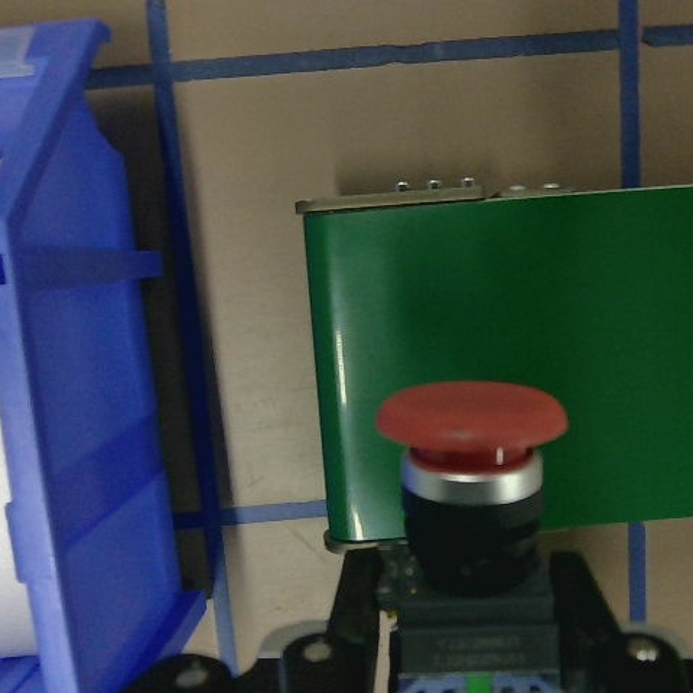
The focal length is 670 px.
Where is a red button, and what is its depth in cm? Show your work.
Position in the image: (467, 415)
Endpoints: (377, 417), (565, 417)
Size in pixels = 565 − 377 = 188 px
Real size ≈ 4.4 cm
Depth = focal length × real size ÷ size in pixels = 670 × 4.4 ÷ 188 = 15.7 cm
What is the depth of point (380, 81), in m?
0.346
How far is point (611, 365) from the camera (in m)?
0.301
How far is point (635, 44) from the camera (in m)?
0.345
